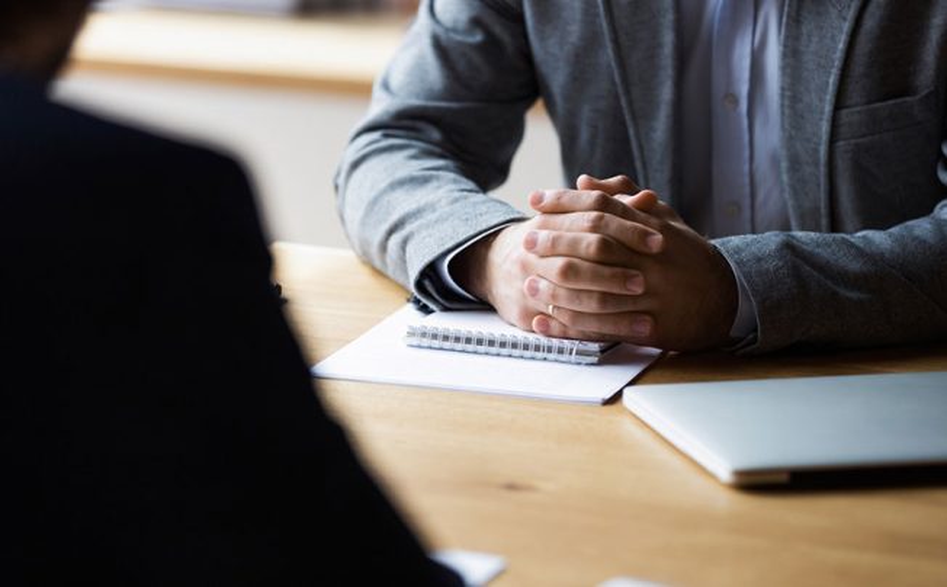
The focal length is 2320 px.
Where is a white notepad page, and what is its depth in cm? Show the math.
Location: (478, 368)
Edges: (315, 365), (635, 377)
Size in the image = sqrt((635 - 315)^2 + (377 - 365)^2) = 320 px
Actual size: about 18.3 cm
Depth = focal length * actual size / size in the image = 2320 * 18.3 / 320 = 132.7 cm
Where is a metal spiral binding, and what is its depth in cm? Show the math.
Location: (496, 343)
Edges: (407, 334), (588, 361)
Size in the image = sqrt((588 - 407)^2 + (361 - 334)^2) = 183 px
Actual size: about 10.7 cm
Depth = focal length * actual size / size in the image = 2320 * 10.7 / 183 = 135.7 cm
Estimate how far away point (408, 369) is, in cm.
132.0
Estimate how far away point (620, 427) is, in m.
1.24
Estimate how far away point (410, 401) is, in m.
1.28
